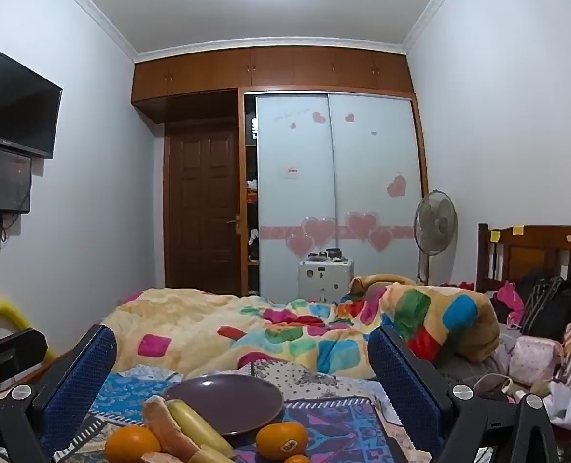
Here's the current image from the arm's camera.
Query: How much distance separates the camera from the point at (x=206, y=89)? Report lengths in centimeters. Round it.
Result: Maybe 228 cm.
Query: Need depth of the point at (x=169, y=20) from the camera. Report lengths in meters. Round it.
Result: About 1.83 m.
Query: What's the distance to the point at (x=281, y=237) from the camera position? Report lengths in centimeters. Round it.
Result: 232 cm from the camera.
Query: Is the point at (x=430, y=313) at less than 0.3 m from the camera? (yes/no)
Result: No
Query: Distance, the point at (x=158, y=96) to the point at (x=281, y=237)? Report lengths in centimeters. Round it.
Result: Straight line: 164 cm.
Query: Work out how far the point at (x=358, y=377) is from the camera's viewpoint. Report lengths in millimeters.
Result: It's about 645 mm away.
